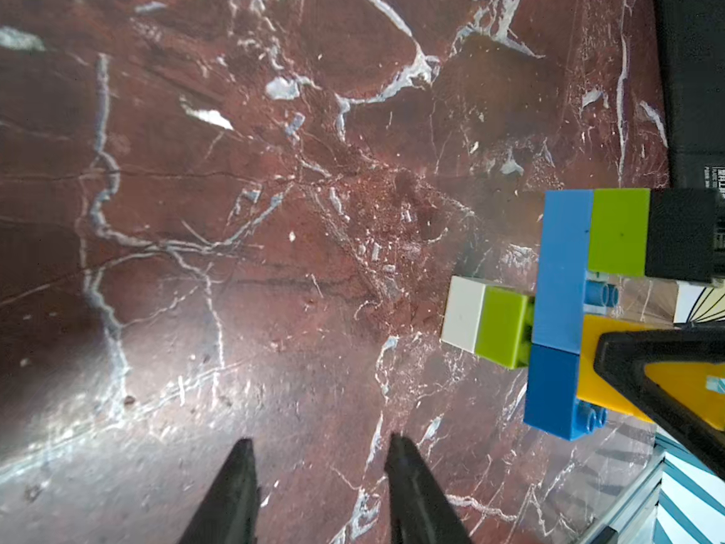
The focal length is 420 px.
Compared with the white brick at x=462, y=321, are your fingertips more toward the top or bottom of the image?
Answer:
bottom
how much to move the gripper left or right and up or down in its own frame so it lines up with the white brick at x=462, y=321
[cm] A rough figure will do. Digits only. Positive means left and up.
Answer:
-7, -5
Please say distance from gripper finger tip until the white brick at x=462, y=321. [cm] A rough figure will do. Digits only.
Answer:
13
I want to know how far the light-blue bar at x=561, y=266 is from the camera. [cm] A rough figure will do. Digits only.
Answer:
18
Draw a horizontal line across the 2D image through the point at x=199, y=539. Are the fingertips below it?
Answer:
no
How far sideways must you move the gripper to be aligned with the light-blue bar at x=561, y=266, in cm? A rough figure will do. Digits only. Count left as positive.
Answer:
-10
